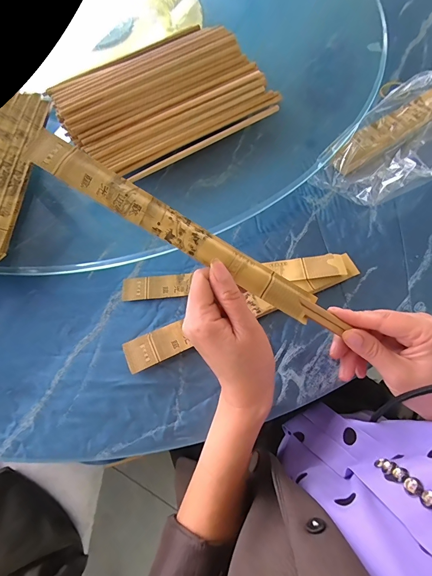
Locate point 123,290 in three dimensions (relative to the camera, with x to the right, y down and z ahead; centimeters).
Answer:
(-11.3, 0.3, 38.6)

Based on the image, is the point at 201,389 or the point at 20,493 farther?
the point at 20,493

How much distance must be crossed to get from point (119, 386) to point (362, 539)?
0.253m

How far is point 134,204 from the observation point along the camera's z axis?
0.249 meters

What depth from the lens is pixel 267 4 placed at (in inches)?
22.57

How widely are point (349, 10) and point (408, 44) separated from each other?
0.375ft

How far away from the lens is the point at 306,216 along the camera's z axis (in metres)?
0.414

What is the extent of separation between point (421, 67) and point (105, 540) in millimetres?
1302

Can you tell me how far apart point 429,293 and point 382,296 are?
0.179ft

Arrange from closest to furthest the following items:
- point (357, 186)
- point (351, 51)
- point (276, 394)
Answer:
point (276, 394) < point (357, 186) < point (351, 51)

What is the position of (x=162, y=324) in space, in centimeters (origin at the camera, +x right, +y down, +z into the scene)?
(-6.4, 4.3, 37.0)

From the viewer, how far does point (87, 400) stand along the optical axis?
0.341 m

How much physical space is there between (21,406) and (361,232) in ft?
1.480

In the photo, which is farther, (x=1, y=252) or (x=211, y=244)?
(x=1, y=252)

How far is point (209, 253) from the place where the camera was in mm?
256

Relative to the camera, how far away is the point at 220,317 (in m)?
0.252

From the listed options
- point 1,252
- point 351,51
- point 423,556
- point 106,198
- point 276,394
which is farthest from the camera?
point 351,51

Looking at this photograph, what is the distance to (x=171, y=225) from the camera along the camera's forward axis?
252 millimetres

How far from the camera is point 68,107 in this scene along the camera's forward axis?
0.400 meters

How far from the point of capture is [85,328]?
0.372 m

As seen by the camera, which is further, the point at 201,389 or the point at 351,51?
the point at 351,51

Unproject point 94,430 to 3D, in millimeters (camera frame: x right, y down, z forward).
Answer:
(-127, 150, 329)

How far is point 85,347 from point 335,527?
29.3 cm
